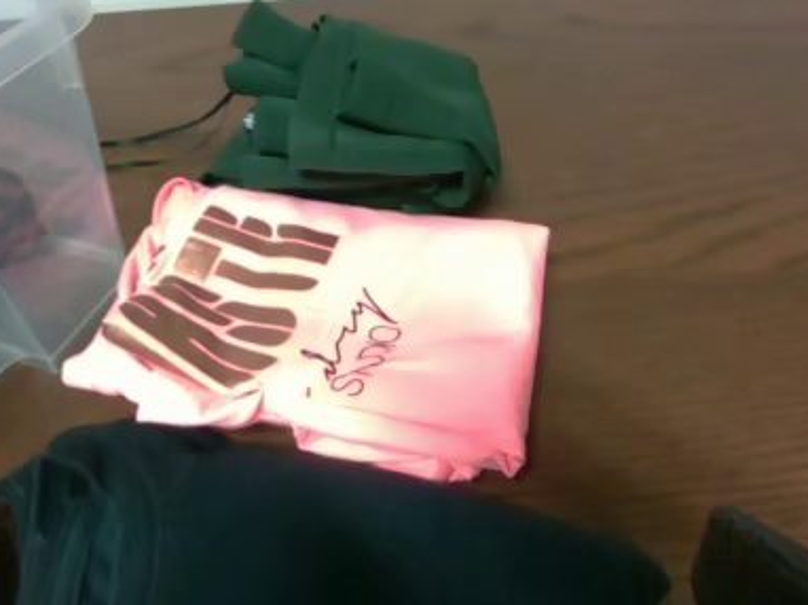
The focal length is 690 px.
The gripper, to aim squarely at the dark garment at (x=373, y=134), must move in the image up.
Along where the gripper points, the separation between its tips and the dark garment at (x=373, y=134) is 24 cm.
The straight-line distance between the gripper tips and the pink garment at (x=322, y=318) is 17 cm.
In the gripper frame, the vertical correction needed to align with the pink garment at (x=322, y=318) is 4 cm down.
